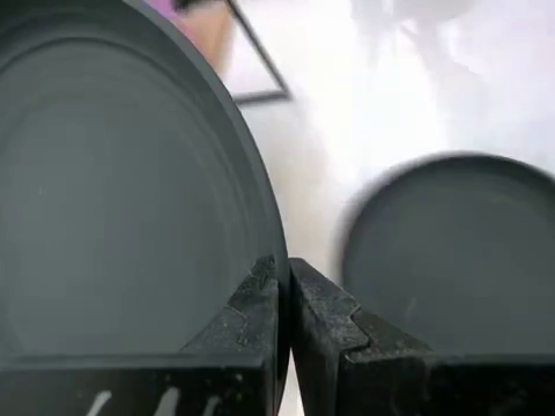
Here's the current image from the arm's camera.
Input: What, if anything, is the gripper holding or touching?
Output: The rim of a dark grey dish
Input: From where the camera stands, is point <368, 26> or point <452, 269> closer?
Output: point <452, 269>
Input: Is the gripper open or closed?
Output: The gripper is closed, with its jaws brought together at the rim of a dish.
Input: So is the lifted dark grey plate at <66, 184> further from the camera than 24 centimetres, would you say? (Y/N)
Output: N.
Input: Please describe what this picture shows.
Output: The picture shows a black gripper at the rim of a round dark grey dish, with a second round dark dish on a pale, shiny surface to the right.
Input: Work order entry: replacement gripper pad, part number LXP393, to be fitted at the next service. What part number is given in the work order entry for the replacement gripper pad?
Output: The part number given is LXP393.
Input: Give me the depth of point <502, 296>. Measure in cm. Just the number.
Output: 30.7
